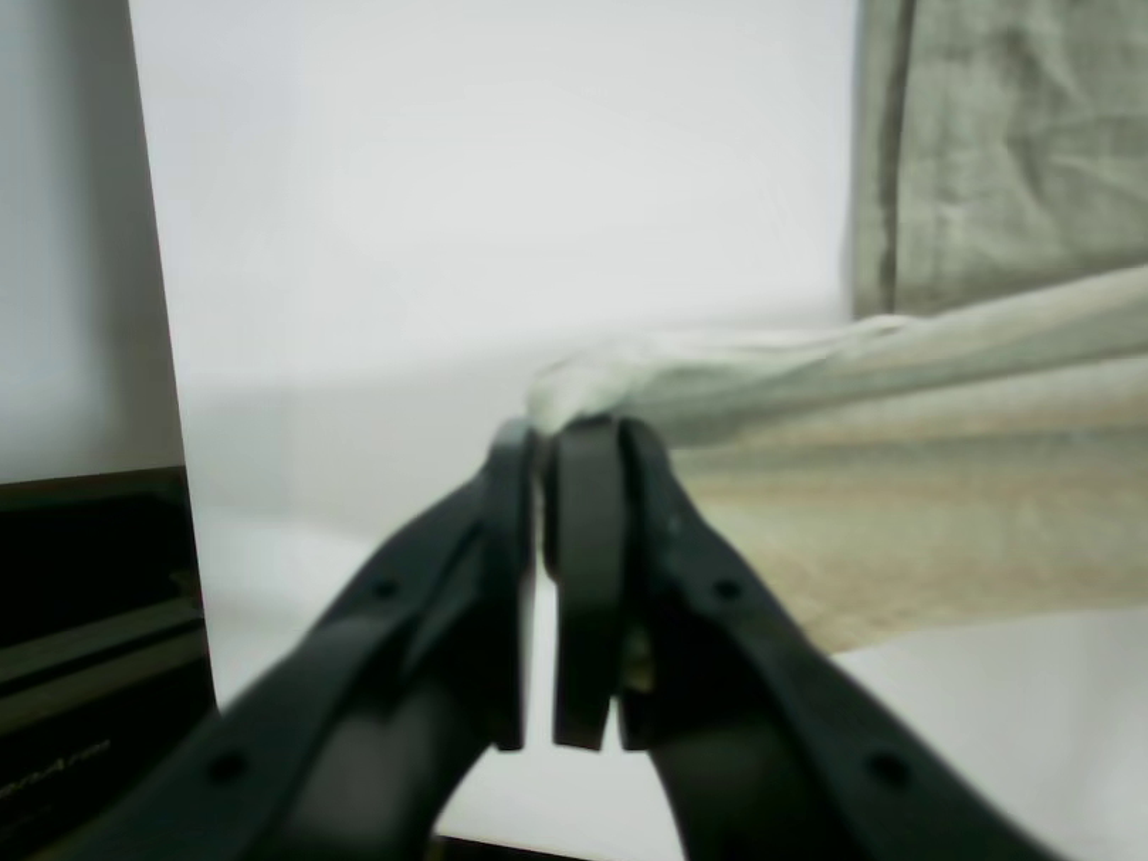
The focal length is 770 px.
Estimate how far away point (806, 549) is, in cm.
19.8
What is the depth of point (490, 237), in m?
0.24
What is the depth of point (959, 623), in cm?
20.1
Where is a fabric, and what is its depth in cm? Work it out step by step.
Location: (1016, 423)
Endpoints: (994, 300), (1029, 613)
Size in the image = √((1029 - 994)² + (613 - 300)²) = 315 px
Physical size ≈ 7.9 cm
Distance = focal length · physical size / size in the image = 770 · 7.9 / 315 = 19.3 cm
